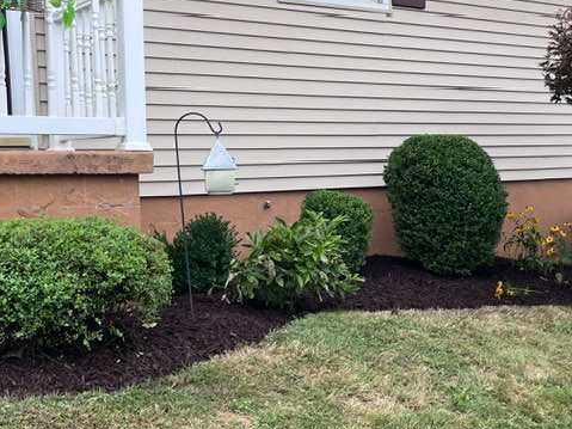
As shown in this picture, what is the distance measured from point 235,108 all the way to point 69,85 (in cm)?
186

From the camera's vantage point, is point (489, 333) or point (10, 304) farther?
point (489, 333)

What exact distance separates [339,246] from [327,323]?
3.16 feet

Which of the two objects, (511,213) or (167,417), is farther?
(511,213)

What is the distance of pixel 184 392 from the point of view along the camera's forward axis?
3.62 m

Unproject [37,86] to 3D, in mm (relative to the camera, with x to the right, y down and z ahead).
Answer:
(-1688, -872, 5743)

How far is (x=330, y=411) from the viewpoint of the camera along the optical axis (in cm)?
365

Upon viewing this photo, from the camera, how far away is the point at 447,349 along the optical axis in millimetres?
4680

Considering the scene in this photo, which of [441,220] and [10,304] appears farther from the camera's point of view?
[441,220]

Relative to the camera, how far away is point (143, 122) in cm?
498

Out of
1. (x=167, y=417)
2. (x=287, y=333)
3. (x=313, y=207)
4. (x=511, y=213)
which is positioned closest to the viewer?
(x=167, y=417)

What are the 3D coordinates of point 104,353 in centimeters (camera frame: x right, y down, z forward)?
(-88, 68, 404)

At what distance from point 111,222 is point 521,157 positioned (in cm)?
531

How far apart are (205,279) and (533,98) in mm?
4723

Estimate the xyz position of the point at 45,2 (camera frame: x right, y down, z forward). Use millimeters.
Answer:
(-1292, -1144, 4557)

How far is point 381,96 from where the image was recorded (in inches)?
291

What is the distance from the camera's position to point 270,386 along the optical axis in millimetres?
3812

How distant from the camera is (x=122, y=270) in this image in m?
3.84

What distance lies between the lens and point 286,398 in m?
3.71

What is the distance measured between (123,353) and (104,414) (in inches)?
30.1

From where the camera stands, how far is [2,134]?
4.59 metres

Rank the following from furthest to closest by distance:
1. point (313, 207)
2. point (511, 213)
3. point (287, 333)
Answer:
point (511, 213), point (313, 207), point (287, 333)

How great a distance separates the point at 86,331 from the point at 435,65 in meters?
4.95
